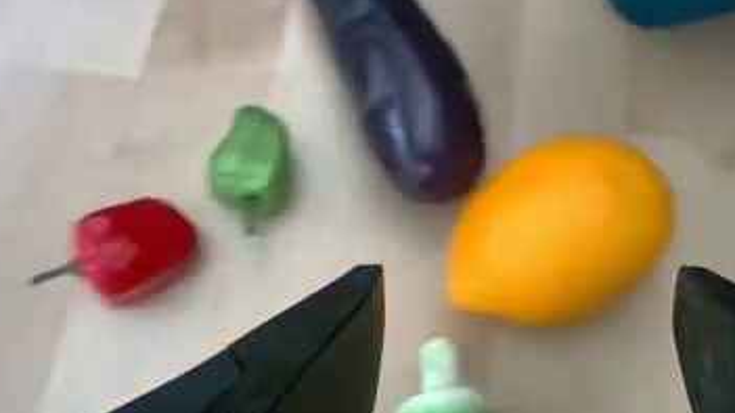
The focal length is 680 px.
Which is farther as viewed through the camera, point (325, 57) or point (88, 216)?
point (325, 57)

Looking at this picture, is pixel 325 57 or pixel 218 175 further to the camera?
pixel 325 57

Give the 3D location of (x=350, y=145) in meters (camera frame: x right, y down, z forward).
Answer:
(-0.005, -0.023, 0.259)

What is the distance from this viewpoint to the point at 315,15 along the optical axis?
0.259 meters

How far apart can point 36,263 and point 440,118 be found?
144 millimetres

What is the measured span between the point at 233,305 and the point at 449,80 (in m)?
0.105

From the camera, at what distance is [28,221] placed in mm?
252

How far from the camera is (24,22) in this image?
275 mm

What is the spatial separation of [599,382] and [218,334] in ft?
0.431

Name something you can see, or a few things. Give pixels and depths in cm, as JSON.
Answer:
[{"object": "small red pepper", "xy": [130, 246], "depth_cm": 22.4}, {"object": "small green pepper", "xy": [252, 158], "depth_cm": 23.4}, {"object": "long purple eggplant", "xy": [369, 22], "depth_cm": 23.3}]

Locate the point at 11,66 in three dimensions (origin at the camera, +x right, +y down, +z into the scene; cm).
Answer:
(-12.9, -5.2, 27.0)

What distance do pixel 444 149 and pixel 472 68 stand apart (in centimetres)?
6.6

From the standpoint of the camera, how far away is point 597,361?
0.233 meters

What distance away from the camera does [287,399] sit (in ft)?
0.221

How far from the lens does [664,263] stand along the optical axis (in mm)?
243

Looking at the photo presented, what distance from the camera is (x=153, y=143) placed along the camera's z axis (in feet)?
0.853

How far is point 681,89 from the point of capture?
10.39 inches

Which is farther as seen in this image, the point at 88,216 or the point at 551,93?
the point at 551,93
